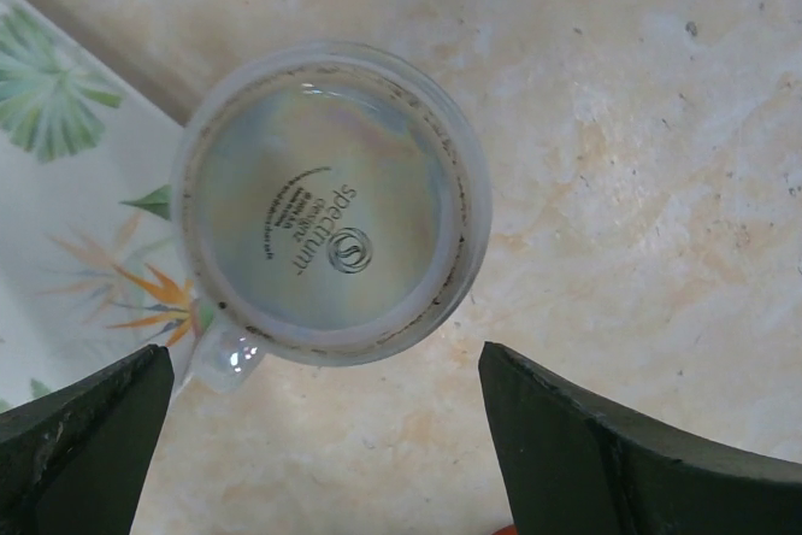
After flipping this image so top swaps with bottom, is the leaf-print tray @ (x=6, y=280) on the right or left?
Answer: left
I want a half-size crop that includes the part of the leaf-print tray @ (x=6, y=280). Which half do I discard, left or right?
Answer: right
